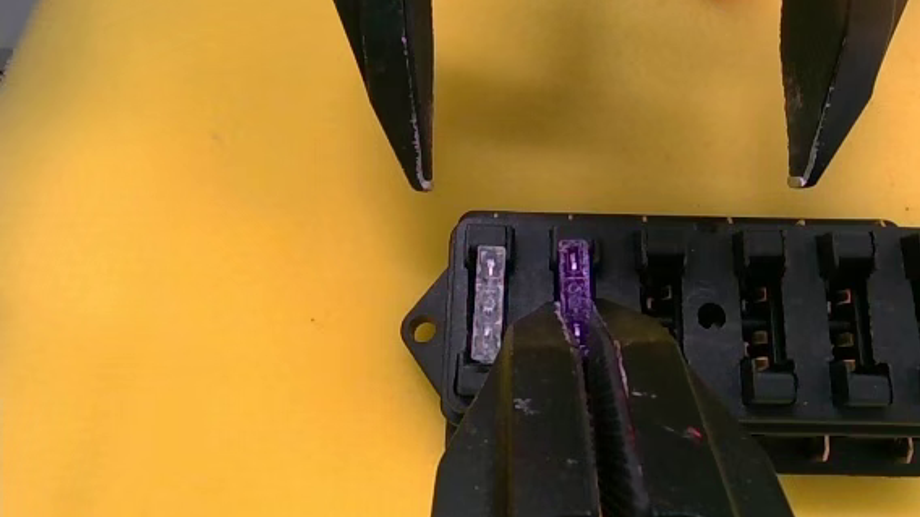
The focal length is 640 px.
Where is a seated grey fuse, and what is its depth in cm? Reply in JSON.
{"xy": [488, 297], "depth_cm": 10.5}
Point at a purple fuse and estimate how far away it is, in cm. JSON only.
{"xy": [572, 274], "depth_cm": 10.6}
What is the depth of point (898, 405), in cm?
10.1
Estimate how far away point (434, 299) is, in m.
0.124
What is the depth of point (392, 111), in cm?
11.3
